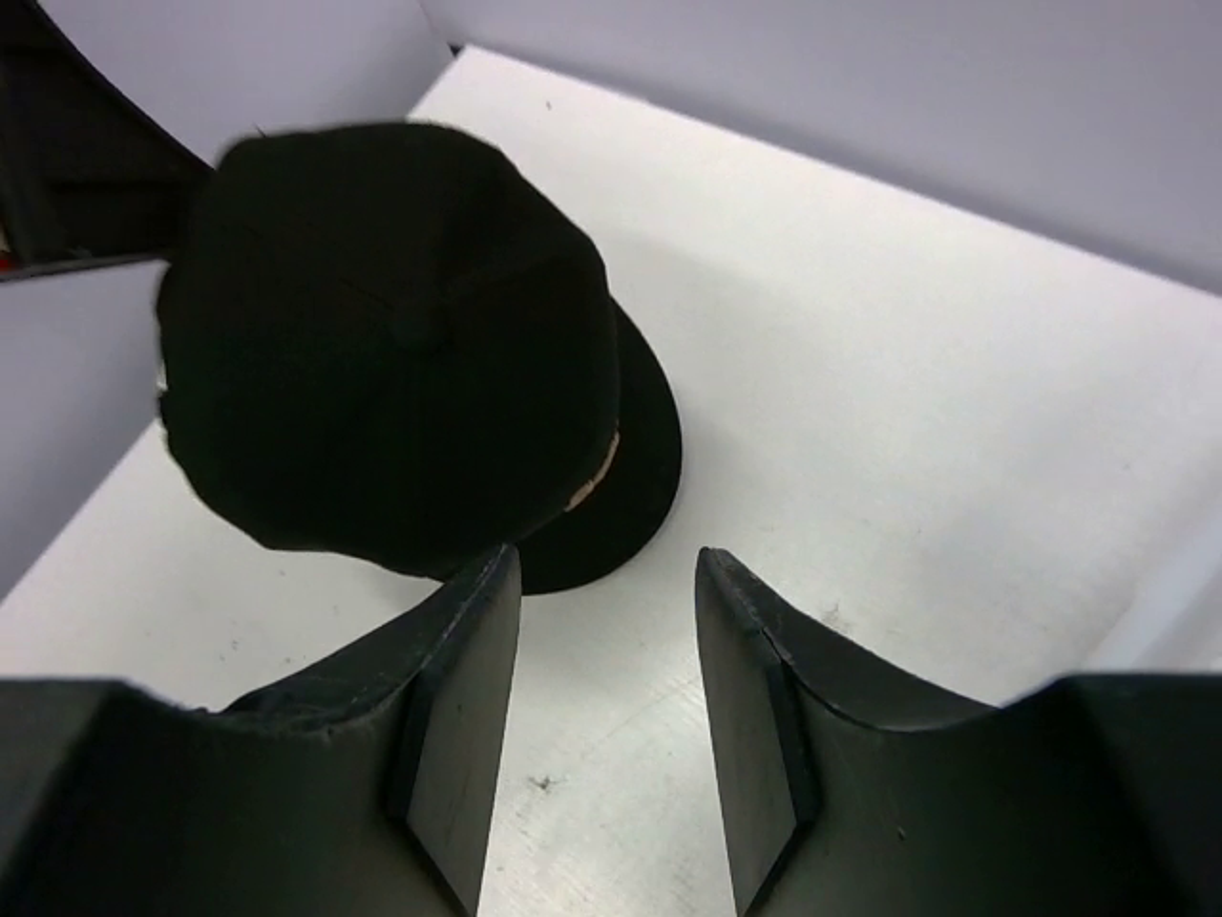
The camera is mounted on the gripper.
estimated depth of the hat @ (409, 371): 8.8 in.
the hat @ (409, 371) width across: 6.2 in.
